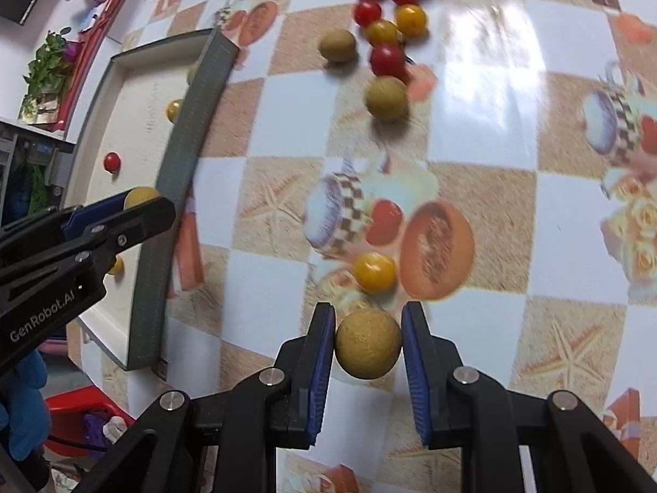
(1) Does the small yellow tomato seen at (375, 276) surpass 0.0089 m in width? Return a boolean.
Solution: true
